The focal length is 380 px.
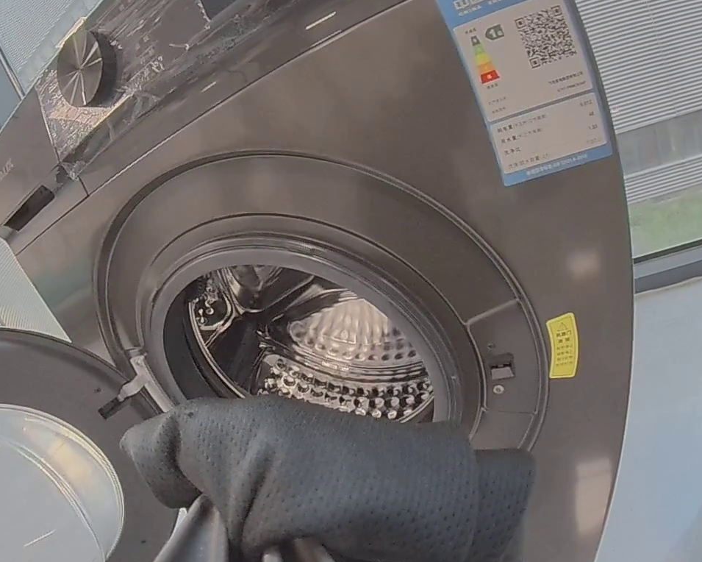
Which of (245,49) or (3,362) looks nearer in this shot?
(245,49)

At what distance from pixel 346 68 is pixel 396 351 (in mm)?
515

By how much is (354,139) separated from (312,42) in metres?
0.063

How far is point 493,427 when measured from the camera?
0.328 meters

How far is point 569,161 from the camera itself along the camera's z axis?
213mm

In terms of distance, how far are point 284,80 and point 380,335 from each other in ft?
1.656

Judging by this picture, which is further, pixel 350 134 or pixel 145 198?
pixel 145 198

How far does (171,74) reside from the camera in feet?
0.717

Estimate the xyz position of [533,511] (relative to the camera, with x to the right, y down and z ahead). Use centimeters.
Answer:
(20.5, 23.4, 36.6)

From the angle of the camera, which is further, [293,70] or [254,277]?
[254,277]

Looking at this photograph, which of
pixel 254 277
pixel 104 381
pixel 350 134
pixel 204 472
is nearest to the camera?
pixel 204 472

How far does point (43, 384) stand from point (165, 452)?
0.384 m

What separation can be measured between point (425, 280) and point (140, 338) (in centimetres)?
32.0

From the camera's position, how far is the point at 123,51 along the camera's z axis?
0.707 ft

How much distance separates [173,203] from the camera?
0.284 metres

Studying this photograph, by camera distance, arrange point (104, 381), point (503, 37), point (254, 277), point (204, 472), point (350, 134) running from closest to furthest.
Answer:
1. point (204, 472)
2. point (503, 37)
3. point (350, 134)
4. point (104, 381)
5. point (254, 277)

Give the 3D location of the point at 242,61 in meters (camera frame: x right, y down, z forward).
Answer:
(-0.061, -0.138, 0.213)

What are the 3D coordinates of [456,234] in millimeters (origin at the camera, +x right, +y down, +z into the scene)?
(68, -30, 251)

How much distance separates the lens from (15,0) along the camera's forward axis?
86.7cm

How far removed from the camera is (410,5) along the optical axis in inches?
7.34

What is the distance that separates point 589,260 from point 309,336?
536 millimetres

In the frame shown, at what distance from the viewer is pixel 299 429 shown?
0.083 meters

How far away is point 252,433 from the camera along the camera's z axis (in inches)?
3.19
